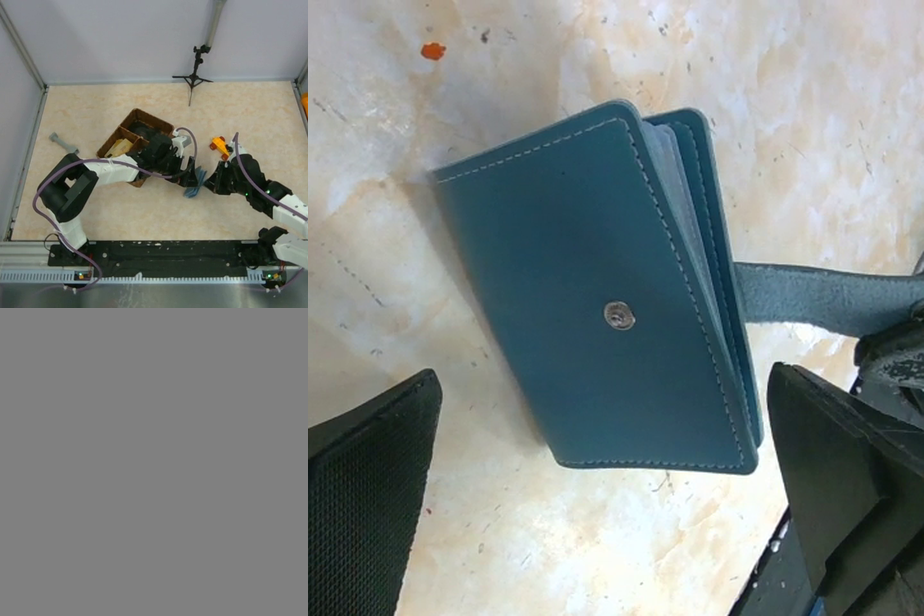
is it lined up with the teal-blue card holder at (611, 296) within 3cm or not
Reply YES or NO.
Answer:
YES.
